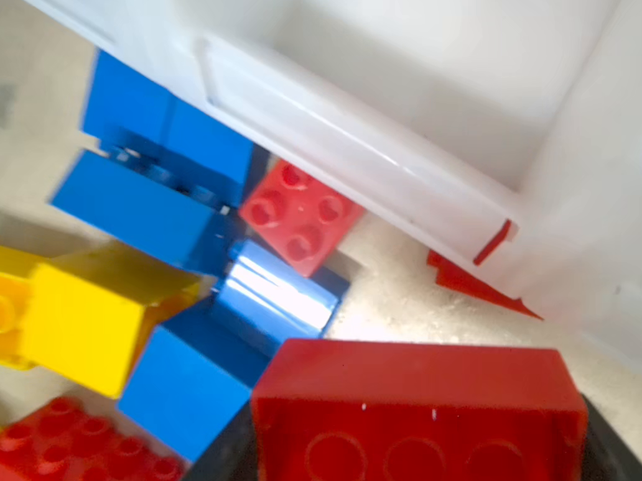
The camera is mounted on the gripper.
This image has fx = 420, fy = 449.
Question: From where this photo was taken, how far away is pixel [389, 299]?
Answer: The depth is 162 mm.

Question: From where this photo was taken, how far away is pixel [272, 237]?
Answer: The depth is 151 mm.

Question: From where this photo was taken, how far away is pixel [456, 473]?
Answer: The depth is 77 mm.

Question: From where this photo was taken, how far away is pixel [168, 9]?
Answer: The depth is 109 mm.

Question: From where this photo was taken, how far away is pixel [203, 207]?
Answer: The depth is 148 mm.

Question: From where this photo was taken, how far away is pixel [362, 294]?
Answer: The depth is 166 mm.

